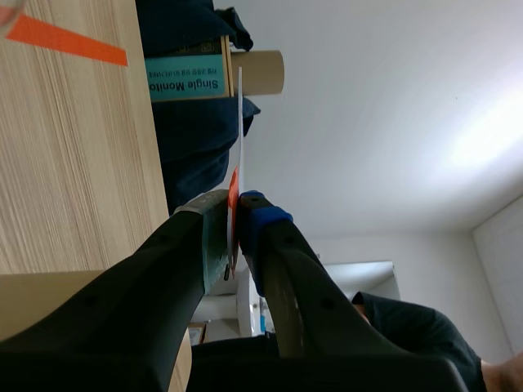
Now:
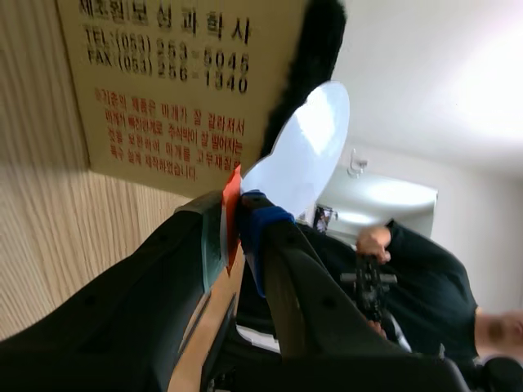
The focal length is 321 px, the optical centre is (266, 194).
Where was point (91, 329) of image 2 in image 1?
on the gripper
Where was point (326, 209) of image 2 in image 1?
hidden
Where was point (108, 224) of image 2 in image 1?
out of view
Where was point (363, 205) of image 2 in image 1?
hidden
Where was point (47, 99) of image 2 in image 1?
out of view
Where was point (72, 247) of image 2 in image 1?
out of view
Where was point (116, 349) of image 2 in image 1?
on the gripper
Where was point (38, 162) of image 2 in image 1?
out of view
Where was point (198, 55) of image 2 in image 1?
out of view
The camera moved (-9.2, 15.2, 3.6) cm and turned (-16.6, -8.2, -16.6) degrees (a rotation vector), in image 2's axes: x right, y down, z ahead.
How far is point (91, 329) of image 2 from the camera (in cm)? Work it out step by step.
Same point in image 1: it moves with the camera, so can't triangulate
Depth by eye ≈ 5.5 cm
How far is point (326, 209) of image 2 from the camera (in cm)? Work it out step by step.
Same point in image 1: hidden, so can't triangulate
Depth by eye ≈ 260.0 cm
